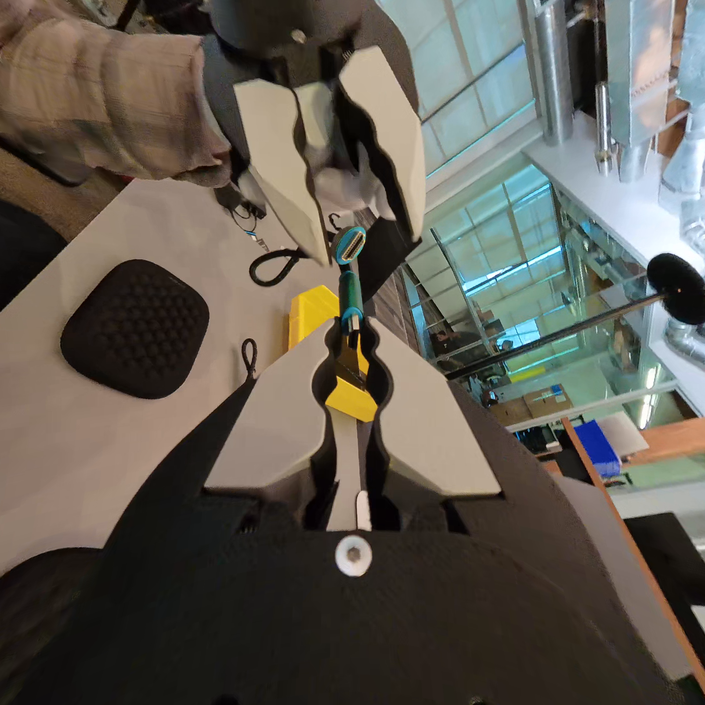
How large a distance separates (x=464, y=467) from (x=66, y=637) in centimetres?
7.5

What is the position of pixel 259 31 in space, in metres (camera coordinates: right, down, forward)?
(-0.044, -0.151, 0.139)

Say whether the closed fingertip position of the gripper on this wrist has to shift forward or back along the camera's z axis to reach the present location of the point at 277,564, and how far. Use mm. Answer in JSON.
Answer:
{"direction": "back", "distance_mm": 104}

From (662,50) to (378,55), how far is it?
390.7cm

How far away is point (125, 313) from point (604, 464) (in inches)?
74.57

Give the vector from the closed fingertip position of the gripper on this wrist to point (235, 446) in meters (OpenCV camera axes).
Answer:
(-0.029, 0.038, -0.080)

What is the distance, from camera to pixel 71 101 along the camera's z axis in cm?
23.9

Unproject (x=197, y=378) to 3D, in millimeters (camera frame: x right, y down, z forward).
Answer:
(-212, 35, 405)

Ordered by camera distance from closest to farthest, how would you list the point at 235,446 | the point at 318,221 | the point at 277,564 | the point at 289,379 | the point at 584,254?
the point at 277,564
the point at 235,446
the point at 289,379
the point at 318,221
the point at 584,254

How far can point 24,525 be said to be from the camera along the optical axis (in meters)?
0.231

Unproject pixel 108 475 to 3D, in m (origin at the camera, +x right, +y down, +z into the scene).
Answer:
(-0.235, 0.118, 0.285)

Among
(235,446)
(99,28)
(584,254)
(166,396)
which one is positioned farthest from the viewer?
(584,254)

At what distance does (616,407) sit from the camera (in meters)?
3.660

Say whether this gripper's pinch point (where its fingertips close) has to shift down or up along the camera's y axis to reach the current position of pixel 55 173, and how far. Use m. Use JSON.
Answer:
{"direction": "up", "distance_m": 0.194}

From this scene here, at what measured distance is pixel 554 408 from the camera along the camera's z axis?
181.74 inches

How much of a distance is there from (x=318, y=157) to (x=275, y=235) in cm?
72.9

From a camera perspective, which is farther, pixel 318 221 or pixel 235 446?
pixel 318 221

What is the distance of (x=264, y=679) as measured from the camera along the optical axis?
0.124 feet

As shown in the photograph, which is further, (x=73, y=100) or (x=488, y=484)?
(x=73, y=100)

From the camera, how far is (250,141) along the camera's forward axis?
0.136 m

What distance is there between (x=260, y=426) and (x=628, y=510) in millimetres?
4160

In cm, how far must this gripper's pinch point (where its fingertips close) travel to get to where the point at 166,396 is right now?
31.2

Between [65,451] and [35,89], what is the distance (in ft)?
0.992

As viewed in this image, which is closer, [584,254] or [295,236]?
[295,236]

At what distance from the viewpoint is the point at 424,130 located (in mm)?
4477

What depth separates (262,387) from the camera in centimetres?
9.1

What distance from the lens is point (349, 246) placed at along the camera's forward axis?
13.6 centimetres
